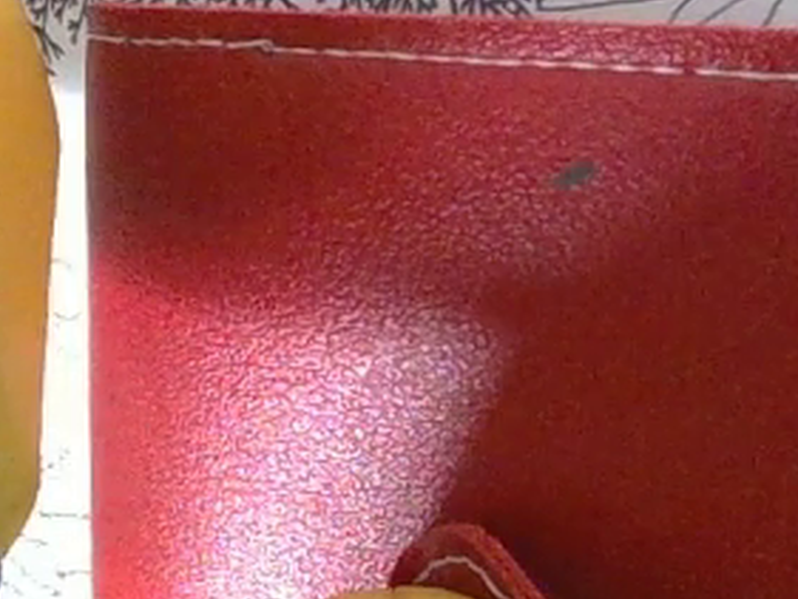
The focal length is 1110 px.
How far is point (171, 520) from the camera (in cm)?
10.4
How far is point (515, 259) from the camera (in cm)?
8.3
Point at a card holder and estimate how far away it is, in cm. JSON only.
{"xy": [492, 308], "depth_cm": 8.4}
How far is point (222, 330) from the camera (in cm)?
9.7
